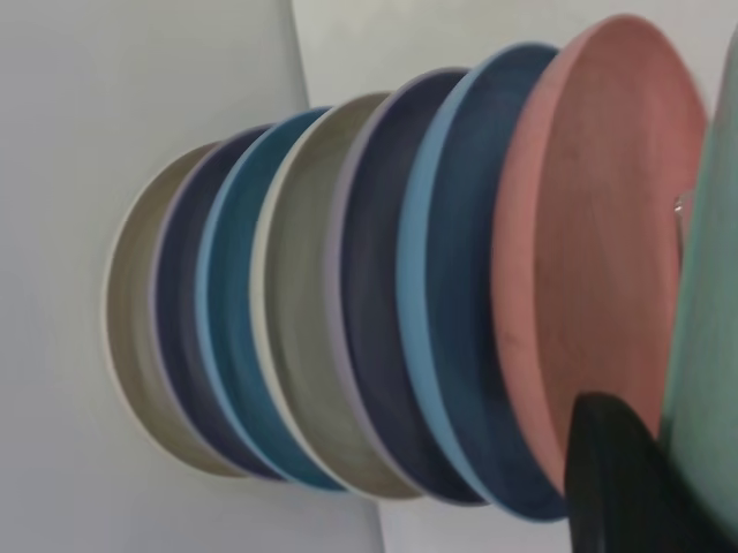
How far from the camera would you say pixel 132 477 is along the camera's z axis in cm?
37.5
